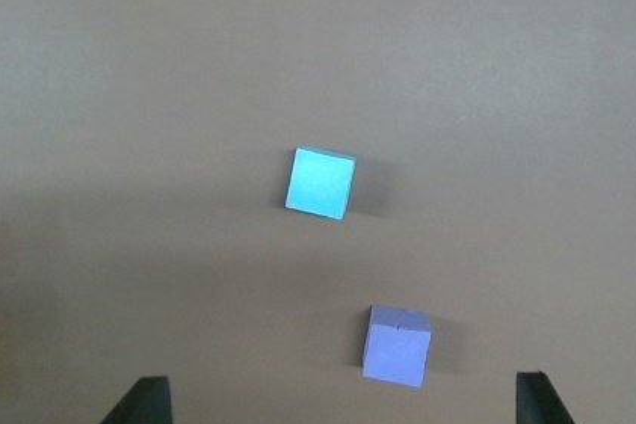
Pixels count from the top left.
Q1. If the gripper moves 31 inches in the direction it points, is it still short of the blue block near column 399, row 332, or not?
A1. Nope.

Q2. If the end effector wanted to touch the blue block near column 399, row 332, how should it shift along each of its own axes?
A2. 3.0 centimetres right; 15.7 centimetres down; 41.5 centimetres forward.

